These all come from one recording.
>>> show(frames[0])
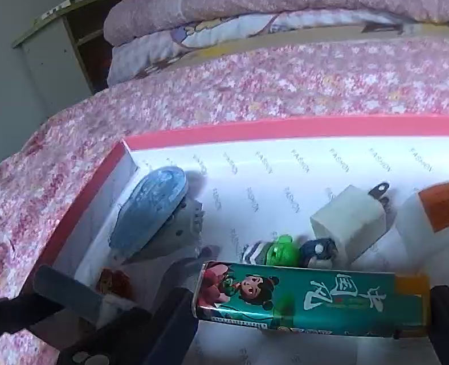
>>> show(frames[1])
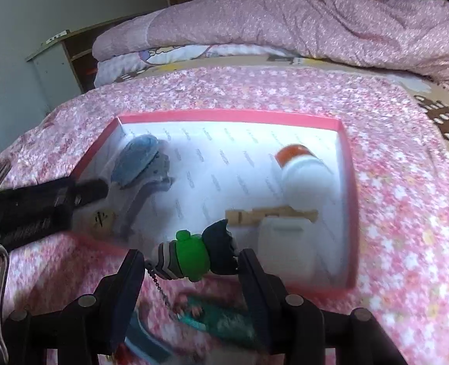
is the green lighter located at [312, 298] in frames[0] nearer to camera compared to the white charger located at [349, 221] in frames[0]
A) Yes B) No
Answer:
A) Yes
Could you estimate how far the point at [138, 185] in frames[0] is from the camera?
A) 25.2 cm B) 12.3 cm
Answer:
A) 25.2 cm
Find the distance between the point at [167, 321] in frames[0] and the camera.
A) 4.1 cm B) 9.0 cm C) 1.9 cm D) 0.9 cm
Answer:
B) 9.0 cm
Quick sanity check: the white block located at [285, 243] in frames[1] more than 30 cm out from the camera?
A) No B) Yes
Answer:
A) No
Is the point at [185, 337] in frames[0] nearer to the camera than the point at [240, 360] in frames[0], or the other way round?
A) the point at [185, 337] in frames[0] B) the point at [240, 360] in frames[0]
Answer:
A) the point at [185, 337] in frames[0]
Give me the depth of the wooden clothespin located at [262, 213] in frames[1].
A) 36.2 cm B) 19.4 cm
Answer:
B) 19.4 cm
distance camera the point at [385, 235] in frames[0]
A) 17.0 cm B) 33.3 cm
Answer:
A) 17.0 cm
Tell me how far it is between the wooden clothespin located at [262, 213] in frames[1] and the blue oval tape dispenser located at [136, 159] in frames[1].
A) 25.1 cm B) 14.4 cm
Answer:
B) 14.4 cm
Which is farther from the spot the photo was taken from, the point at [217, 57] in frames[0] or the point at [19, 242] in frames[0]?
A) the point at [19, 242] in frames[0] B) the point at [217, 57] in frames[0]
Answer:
B) the point at [217, 57] in frames[0]
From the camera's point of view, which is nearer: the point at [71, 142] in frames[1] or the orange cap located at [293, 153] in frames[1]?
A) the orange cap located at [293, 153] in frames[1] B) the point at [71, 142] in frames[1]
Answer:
A) the orange cap located at [293, 153] in frames[1]
